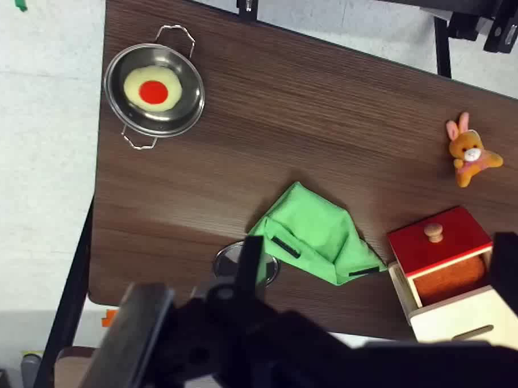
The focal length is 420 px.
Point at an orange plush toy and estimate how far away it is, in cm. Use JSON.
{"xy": [475, 159], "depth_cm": 50.7}
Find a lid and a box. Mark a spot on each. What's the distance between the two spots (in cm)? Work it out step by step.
Lid: at (424, 256), depth ~ 54.6 cm
Box: at (457, 310), depth ~ 53.7 cm
Gap across the image ~ 7.9 cm
Depth gap = 54.6 - 53.7 = 0.9 cm
Total distance = sqrt(gap across the image**2 + depth gap**2) = sqrt(7.9**2 + 0.9**2) = 8.0 cm
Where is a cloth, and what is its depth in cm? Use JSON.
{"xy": [305, 226], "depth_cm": 55.8}
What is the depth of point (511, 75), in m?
1.179
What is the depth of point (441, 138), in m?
0.523
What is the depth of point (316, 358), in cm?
8.7
